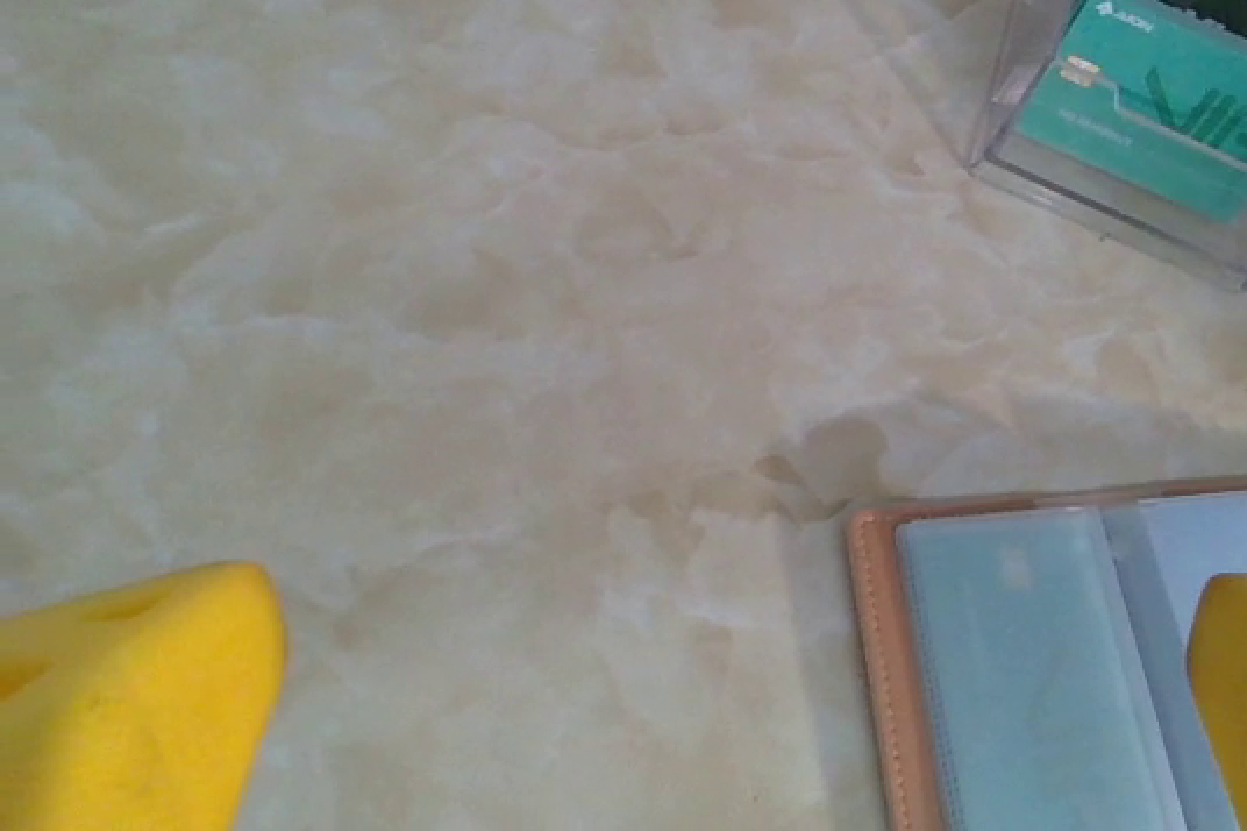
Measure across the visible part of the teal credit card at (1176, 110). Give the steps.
Real size ≈ 5.8 cm
Endpoints: (1142, 186), (1214, 27)
Size in pixels = √((1214 − 1142)² + (186 − 27)²) = 175 px
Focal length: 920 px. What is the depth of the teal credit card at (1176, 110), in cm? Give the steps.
Depth = focal length × real size / size in pixels = 920 × 5.8 / 175 = 30.5 cm
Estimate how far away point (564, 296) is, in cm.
26.2
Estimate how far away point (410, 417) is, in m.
0.238
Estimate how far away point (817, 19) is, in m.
0.329
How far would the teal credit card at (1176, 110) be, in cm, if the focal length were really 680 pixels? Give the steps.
Depth = focal length × real size / size in pixels = 680 × 5.8 / 175 = 22.5 cm
